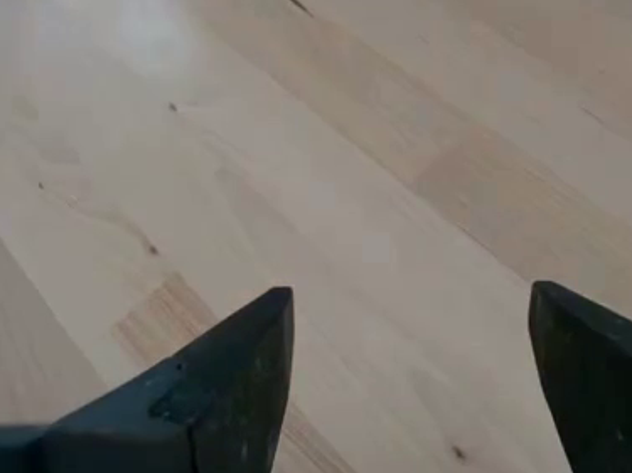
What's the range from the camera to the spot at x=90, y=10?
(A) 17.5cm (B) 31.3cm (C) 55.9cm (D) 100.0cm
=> B
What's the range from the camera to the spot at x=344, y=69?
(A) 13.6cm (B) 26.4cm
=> B
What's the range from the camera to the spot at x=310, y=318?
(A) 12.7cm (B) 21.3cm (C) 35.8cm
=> B
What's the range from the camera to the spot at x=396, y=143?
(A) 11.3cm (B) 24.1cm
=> B
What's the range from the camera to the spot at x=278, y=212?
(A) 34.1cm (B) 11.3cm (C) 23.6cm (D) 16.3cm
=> C
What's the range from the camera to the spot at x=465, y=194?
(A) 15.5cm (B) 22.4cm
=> B
